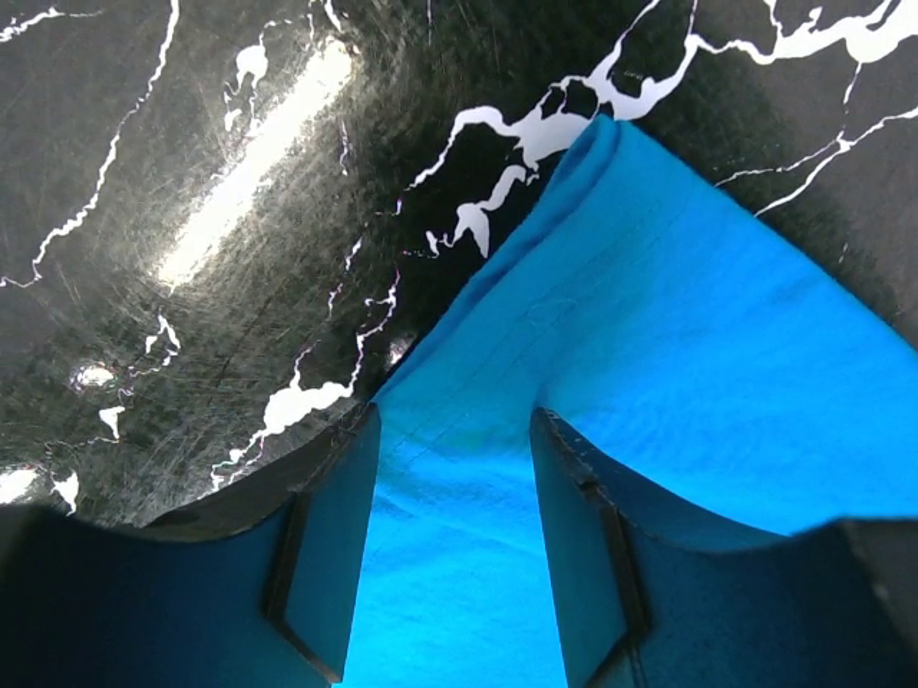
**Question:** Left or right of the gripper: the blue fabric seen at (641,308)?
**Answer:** Right, that's it.

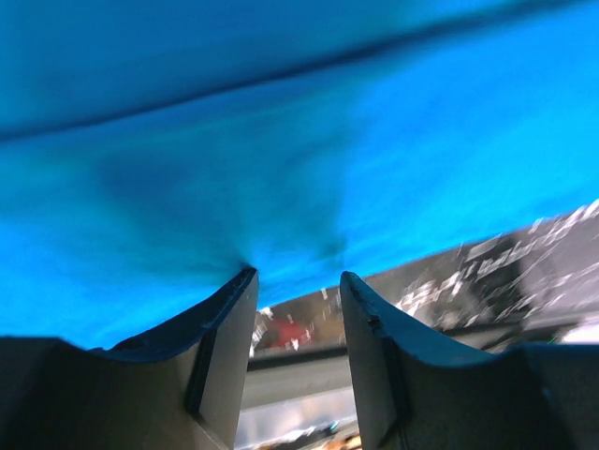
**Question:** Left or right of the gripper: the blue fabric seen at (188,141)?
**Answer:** Left, that's it.

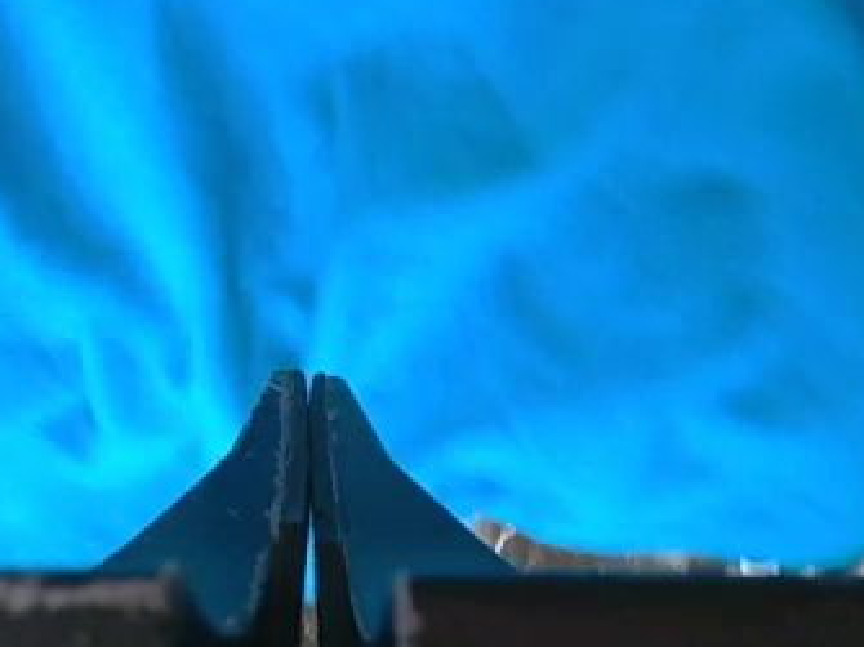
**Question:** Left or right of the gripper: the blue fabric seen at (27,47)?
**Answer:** Left, that's it.

